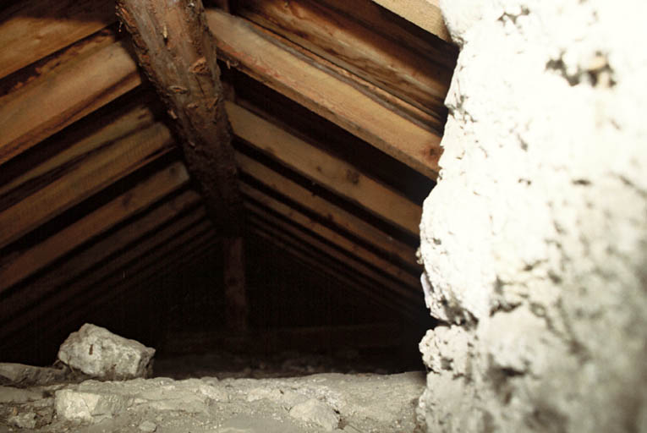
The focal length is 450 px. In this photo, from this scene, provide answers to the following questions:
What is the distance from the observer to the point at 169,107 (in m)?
1.82

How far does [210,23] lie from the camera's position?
1.56 m

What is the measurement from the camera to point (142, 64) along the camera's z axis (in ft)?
5.01

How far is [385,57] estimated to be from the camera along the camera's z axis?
145 cm

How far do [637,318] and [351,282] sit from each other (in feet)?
11.3

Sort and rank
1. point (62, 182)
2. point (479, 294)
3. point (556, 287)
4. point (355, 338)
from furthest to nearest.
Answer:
point (355, 338)
point (62, 182)
point (479, 294)
point (556, 287)

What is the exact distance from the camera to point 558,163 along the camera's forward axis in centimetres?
71

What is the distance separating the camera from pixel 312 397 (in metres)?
1.39

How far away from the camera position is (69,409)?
4.00ft

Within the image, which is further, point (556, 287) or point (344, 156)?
point (344, 156)

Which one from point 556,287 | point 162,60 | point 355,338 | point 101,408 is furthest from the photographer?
point 355,338

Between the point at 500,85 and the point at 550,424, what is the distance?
0.63 m

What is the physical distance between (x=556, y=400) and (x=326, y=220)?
2.20 metres

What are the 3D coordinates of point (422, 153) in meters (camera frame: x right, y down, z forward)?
(0.35, -0.22, 1.59)

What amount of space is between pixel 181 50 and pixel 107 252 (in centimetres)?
180

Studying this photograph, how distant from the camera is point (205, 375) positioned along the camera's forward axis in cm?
347

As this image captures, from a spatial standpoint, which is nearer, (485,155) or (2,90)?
(485,155)

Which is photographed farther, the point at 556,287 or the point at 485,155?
the point at 485,155

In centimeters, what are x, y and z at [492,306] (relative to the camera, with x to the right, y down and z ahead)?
(31, 16, 81)

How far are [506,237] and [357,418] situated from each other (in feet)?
2.35

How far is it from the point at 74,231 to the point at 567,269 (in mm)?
2424

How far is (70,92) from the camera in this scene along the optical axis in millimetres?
1542

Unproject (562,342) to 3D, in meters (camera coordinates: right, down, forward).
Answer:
(0.34, 0.18, 0.63)
